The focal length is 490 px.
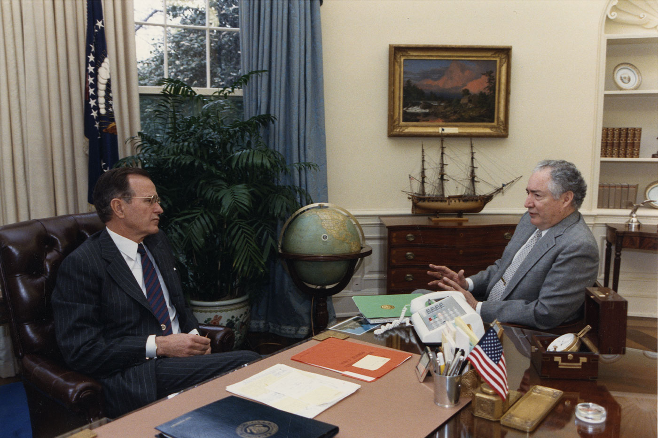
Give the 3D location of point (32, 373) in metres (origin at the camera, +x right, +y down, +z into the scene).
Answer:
(-1.21, 0.63, 2.00)

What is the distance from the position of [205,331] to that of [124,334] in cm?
41

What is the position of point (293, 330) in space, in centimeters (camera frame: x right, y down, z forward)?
(-32, 102, 446)

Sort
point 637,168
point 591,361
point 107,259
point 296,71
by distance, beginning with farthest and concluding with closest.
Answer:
point 637,168 → point 296,71 → point 107,259 → point 591,361

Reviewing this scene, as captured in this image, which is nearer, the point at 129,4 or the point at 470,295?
the point at 470,295

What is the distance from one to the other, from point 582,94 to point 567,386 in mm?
4279

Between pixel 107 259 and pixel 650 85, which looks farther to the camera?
pixel 650 85

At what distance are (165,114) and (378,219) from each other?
2.22m

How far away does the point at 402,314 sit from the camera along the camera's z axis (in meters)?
2.12

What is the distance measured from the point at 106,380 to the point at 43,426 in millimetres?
280

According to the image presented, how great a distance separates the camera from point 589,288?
192 centimetres

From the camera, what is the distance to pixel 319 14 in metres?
4.45

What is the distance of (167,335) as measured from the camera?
2.37 m

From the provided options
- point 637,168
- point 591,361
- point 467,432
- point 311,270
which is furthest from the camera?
point 637,168

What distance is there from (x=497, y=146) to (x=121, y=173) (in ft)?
12.4

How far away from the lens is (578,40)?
4922 mm

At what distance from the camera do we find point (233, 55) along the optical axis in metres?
4.66

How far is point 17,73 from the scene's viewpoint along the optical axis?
3.66m

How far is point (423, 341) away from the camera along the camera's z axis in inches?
74.5

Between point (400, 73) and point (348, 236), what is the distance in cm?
198

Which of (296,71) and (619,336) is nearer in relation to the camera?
(619,336)

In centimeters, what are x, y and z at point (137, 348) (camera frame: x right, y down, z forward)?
(-83, 56, 214)

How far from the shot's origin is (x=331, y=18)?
4.70 m
